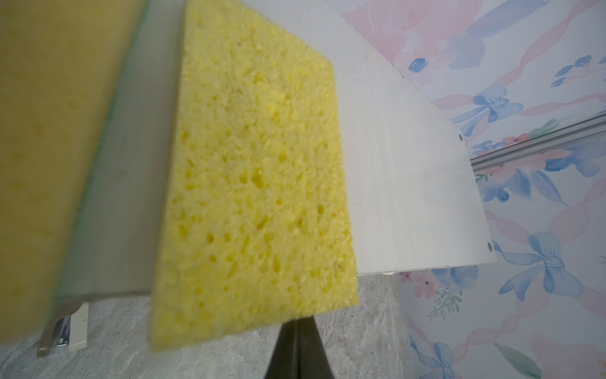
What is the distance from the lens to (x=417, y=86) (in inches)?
16.39

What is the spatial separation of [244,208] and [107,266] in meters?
0.040

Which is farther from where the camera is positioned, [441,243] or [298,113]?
[441,243]

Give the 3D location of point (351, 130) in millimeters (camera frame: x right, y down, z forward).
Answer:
(38, -43, 153)

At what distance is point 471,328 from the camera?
0.633m

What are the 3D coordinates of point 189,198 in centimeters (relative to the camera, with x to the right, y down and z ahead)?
(-3.2, 0.1, 6.3)

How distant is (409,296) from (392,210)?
79.6 centimetres

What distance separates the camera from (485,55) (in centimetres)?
35.9

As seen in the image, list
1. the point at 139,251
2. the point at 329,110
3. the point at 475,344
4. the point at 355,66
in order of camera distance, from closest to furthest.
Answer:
1. the point at 139,251
2. the point at 329,110
3. the point at 355,66
4. the point at 475,344

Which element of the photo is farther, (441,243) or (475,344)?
(475,344)

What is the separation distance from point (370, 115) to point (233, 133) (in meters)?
0.134

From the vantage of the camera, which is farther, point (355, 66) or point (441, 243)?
point (441, 243)

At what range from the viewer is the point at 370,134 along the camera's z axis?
0.551ft

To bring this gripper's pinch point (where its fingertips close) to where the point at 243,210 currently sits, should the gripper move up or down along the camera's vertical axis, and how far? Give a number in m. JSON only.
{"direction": "up", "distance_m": 0.046}

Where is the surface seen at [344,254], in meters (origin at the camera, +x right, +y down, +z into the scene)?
(0.021, 0.026, 0.097)

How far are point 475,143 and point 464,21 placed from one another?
41.0 centimetres

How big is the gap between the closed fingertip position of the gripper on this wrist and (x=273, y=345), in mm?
413

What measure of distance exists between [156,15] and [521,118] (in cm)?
73.1

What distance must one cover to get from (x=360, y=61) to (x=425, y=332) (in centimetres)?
86.2

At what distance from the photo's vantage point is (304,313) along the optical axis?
0.254ft

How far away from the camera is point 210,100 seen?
0.249 ft

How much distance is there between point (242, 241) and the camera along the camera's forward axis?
70mm

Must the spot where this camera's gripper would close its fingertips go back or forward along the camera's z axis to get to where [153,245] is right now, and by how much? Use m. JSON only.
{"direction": "back", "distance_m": 0.027}

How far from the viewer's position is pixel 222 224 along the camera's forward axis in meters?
0.068

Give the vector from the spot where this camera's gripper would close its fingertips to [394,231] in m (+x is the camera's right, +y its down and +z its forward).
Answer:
(0.072, -0.025, 0.061)

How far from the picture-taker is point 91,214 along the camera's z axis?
2.34 inches

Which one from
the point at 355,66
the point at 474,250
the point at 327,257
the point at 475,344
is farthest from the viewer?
the point at 475,344
